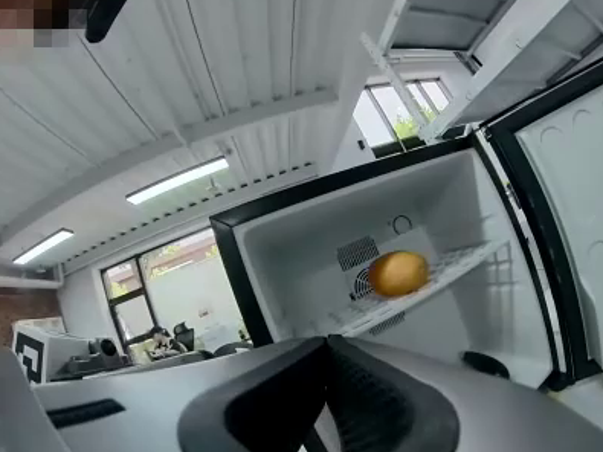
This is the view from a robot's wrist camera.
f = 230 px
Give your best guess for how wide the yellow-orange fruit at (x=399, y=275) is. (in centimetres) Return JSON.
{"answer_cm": 8.2}
